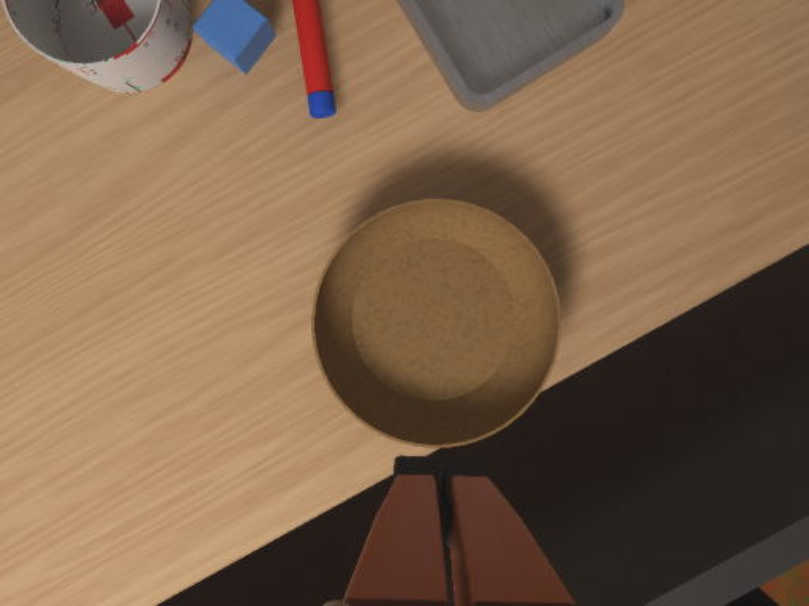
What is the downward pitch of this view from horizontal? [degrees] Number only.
87
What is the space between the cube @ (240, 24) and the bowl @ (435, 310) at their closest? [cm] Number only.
13.5
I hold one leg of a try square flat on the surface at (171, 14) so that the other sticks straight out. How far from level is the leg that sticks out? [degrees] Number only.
2
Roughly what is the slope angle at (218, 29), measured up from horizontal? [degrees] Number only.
0
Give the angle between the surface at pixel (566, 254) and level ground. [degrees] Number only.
0
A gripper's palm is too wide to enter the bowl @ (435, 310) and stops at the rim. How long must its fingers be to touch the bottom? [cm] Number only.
4.0
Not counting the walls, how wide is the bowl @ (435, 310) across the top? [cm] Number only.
15.6
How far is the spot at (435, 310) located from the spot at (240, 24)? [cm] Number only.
22.7
